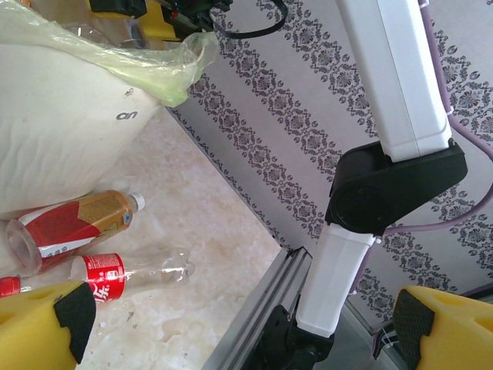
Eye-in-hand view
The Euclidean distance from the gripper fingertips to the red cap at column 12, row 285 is 0.338 metres.
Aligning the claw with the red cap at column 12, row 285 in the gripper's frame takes 0.245 metres to the left and 0.161 metres down.
